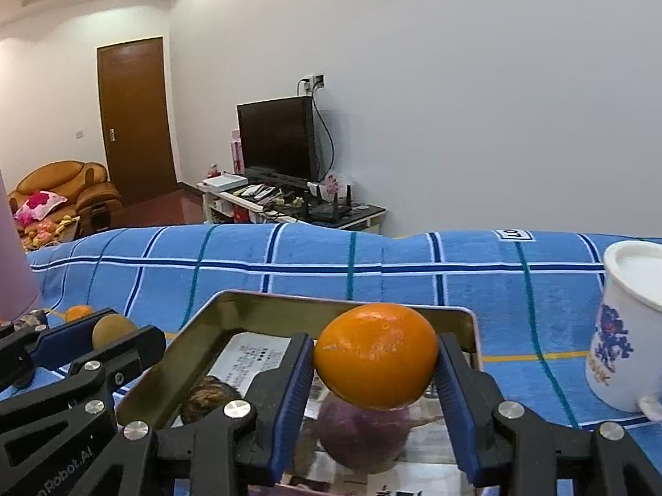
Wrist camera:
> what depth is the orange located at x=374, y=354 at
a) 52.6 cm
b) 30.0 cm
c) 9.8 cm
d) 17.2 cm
c) 9.8 cm
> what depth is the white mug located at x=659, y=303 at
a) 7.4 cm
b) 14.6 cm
b) 14.6 cm
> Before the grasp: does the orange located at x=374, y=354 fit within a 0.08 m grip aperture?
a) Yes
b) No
a) Yes
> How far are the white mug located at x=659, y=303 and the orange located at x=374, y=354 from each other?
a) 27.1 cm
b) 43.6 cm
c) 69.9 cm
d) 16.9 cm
d) 16.9 cm
